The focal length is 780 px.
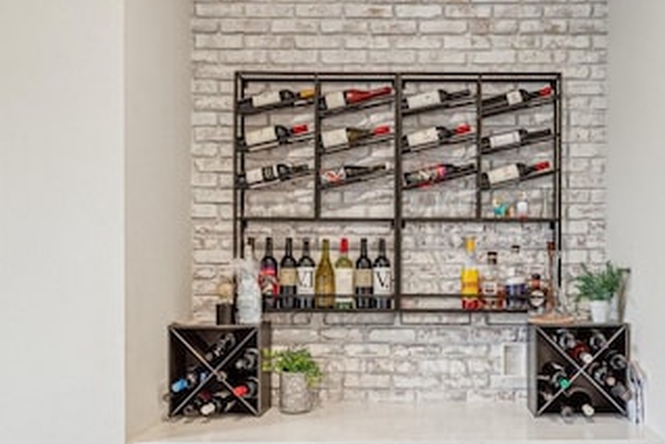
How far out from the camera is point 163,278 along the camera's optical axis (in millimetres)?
2932

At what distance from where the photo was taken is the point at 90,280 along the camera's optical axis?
257 cm

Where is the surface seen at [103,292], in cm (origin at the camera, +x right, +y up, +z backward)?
(-71, -23, -256)

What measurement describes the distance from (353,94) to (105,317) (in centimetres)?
131

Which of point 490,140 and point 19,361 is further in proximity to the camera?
point 490,140

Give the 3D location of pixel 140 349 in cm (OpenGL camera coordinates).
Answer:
(-63, -43, -268)

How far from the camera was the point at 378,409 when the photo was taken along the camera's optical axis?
9.83 feet

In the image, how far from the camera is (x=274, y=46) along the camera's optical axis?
10.8ft

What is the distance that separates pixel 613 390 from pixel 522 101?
120 cm

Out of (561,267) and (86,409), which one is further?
(561,267)

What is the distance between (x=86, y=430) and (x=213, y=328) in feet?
1.92

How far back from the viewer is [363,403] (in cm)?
312

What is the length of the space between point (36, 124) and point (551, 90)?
1.89 metres

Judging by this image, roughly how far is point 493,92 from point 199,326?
148 centimetres

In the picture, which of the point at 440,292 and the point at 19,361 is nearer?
the point at 19,361

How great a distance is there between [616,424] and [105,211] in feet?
6.11

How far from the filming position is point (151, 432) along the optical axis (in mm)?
2671

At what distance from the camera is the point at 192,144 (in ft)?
10.8

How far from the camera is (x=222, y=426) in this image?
9.07 ft

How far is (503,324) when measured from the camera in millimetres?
3140

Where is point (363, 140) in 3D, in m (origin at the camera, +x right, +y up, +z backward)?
(0.13, 0.32, -3.21)
